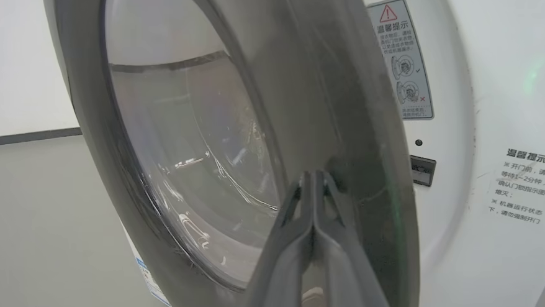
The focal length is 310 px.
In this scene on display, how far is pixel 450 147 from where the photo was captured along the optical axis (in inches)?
8.90

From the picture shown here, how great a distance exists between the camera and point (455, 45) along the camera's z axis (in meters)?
0.197

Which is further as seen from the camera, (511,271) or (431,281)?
(431,281)

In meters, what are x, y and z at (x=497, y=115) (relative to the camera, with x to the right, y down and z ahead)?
(0.155, -0.027, 0.196)

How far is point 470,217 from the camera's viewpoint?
0.236 metres

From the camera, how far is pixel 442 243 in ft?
0.850

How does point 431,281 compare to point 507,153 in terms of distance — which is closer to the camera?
point 507,153

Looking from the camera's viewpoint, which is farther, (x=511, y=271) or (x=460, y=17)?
(x=511, y=271)

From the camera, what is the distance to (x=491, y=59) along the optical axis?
18.5 centimetres

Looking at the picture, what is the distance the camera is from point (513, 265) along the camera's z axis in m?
0.220

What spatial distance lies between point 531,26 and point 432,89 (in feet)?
0.229

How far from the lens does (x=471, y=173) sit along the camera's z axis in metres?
0.223

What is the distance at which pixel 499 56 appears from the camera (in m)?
0.181

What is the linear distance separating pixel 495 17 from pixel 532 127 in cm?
7.6

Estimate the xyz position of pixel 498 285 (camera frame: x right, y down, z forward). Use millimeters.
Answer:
(187, 110, 233)

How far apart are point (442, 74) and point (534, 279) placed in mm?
169

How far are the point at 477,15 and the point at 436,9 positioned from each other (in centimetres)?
2.6
